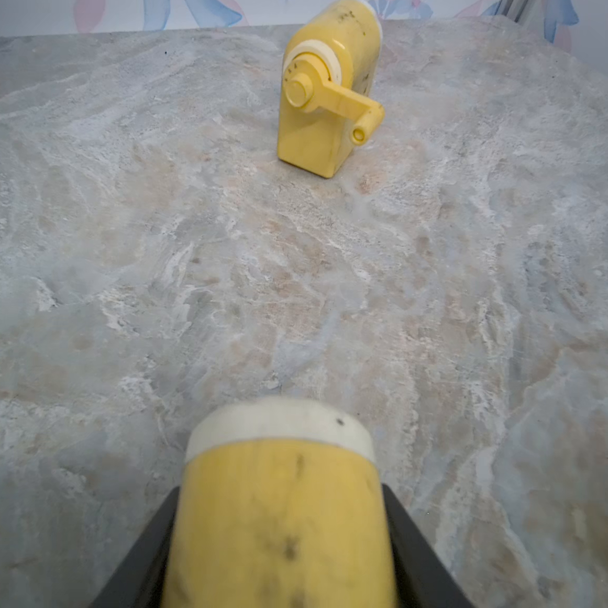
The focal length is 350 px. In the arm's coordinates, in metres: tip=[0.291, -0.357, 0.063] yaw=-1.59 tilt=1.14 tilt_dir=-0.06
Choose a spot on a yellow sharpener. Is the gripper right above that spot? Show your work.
Yellow sharpener: pixel (276, 535)
Going straight down, the gripper lands at: (279, 498)
Error right in the picture: about -0.004 m
Error up in the picture: about -0.012 m
Picture right, in the arm's axes = (cos(yaw), sin(yaw)) = (cos(-1.59), sin(-1.59)) = (-0.019, -1.000)
Picture up, in the arm's axes = (-sin(yaw), cos(yaw)) = (1.000, -0.019)
Move = error right * picture right + error up * picture up = -0.004 * (-0.019, -1.000) + (-0.012) * (1.000, -0.019) = (-0.012, 0.004) m
Goal = tip + move = (0.291, -0.357) + (-0.012, 0.004) = (0.279, -0.353) m
Distance to move = sqrt((-0.012)^2 + 0.004^2) = 0.013 m
Lined up (within 0.02 m)? 0.013 < 0.02, so yes
